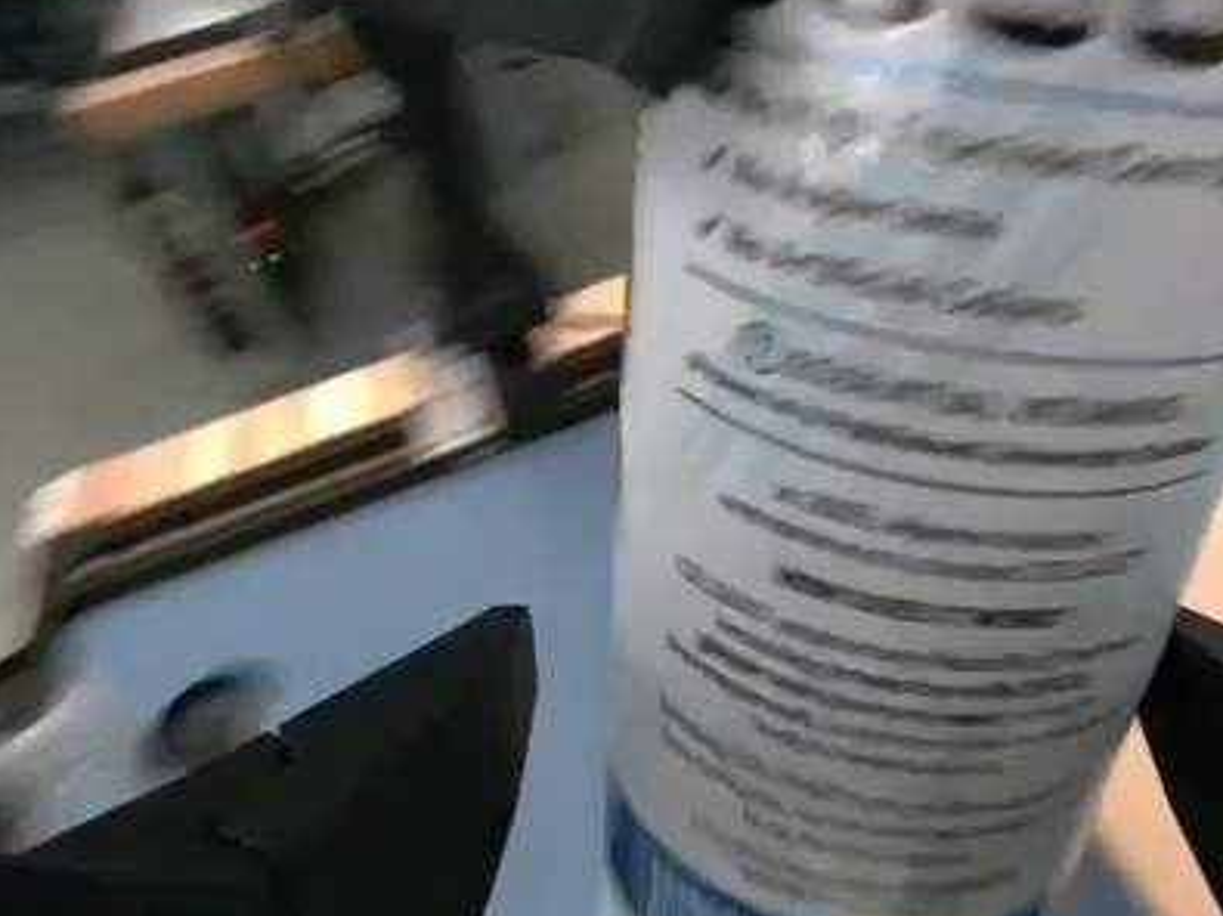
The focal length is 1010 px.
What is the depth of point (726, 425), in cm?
7.6
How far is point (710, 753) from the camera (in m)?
0.089
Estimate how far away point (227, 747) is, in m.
0.419
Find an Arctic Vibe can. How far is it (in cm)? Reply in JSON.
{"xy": [983, 208], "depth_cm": 6.4}
